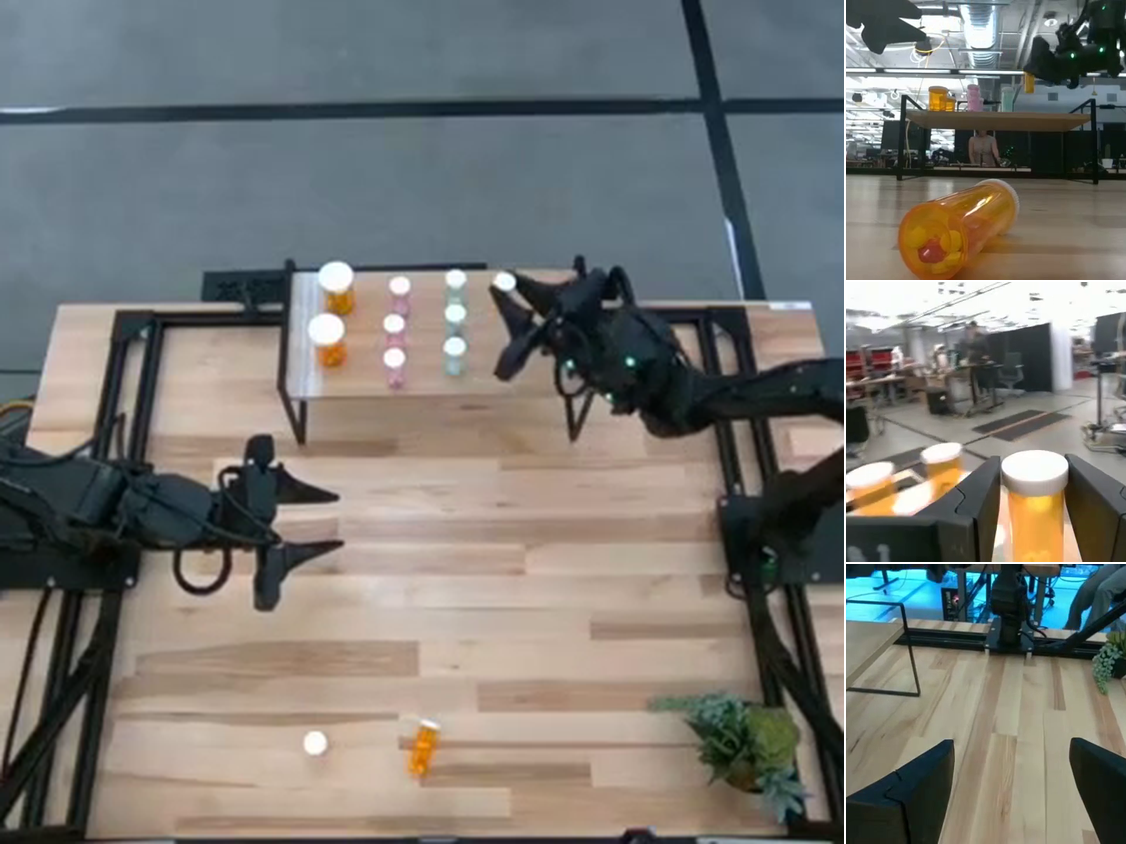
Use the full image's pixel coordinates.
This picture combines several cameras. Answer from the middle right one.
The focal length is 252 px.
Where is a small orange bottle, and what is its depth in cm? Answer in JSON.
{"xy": [1035, 503], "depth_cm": 9.2}
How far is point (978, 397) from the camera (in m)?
4.993
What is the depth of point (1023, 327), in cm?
558.1
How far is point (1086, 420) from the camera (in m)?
3.856
